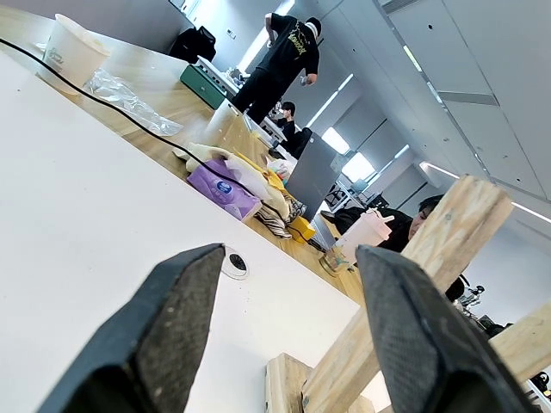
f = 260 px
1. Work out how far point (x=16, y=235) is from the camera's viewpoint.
0.182 m
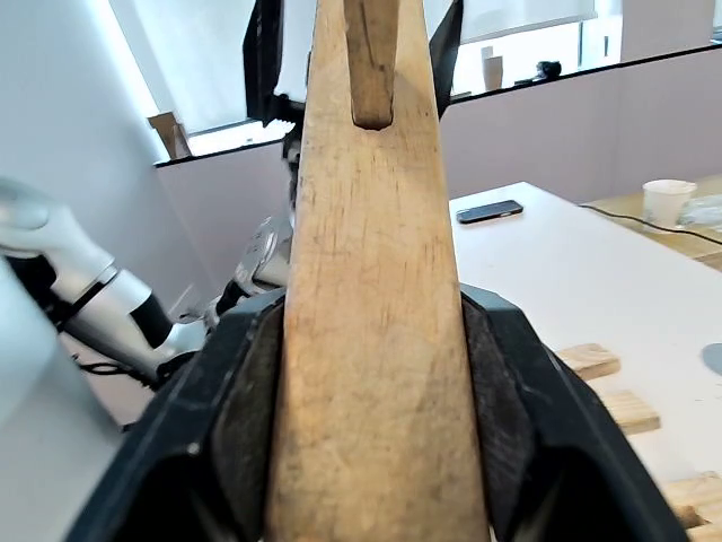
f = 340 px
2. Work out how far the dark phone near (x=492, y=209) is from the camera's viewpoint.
0.891 m
